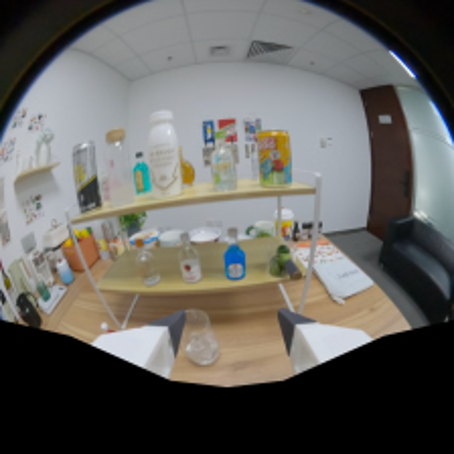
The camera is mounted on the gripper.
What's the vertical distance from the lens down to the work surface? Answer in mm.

378 mm

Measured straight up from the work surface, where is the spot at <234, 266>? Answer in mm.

192 mm

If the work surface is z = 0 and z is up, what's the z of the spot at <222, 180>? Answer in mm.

349 mm

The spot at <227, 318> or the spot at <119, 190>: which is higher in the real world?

the spot at <119, 190>

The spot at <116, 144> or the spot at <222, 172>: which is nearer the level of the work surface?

the spot at <222, 172>

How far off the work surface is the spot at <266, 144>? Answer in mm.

401 mm

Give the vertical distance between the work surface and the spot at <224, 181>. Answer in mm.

346 mm

